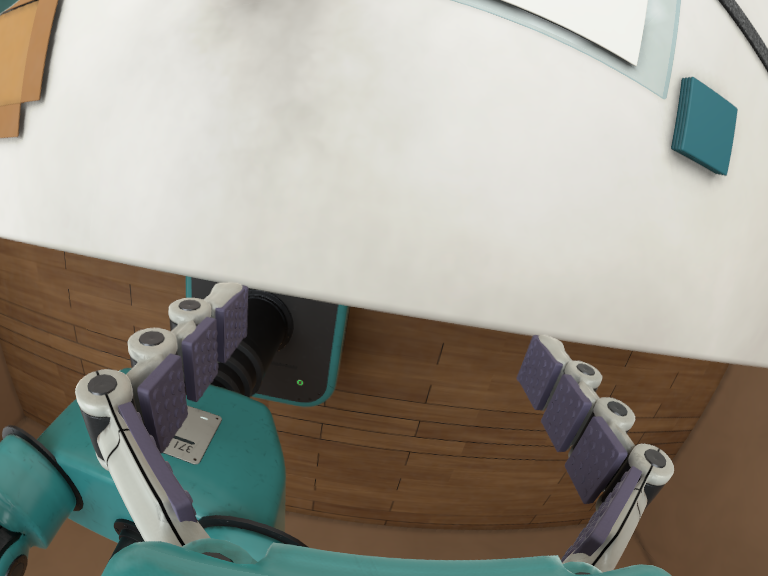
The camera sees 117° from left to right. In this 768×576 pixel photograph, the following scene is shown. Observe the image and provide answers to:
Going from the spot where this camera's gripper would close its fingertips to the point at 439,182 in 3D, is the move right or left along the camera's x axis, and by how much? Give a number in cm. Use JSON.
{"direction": "right", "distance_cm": 5.4}

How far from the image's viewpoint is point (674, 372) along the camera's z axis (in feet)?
4.471

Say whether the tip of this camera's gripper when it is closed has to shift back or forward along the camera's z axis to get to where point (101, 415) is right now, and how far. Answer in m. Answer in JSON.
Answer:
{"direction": "back", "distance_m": 0.084}

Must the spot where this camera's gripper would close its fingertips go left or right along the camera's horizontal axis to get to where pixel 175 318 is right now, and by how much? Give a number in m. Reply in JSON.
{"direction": "left", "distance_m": 0.069}

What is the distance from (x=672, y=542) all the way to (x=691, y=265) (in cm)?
212.3

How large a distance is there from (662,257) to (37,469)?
87.5 cm

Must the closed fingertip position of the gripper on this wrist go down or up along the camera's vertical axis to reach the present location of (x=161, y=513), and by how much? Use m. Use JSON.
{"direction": "down", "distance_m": 0.020}

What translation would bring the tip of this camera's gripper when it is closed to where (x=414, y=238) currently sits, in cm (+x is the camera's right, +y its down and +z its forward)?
(3.0, -7.2, 24.7)

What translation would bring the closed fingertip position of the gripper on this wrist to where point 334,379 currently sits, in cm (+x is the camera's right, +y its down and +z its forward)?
(-14.7, 24.7, 92.0)

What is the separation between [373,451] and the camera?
4.852ft

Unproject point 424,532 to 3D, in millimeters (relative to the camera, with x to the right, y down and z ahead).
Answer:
(211, 1276, 1674)

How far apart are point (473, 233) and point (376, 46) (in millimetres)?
221

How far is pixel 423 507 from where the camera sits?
162.7 centimetres

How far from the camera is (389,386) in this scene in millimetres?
1356

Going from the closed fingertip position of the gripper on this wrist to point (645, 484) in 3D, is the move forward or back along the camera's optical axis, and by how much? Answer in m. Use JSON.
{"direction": "back", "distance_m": 0.075}

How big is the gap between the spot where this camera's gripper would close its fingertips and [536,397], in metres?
0.063

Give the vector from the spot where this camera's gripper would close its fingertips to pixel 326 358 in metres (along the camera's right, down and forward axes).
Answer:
(-0.164, 0.179, 0.889)

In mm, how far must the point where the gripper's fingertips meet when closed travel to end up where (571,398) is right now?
73

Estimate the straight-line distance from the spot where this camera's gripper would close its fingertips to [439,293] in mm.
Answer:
276

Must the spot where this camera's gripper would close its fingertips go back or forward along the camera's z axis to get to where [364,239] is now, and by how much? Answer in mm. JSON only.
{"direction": "forward", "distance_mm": 248}
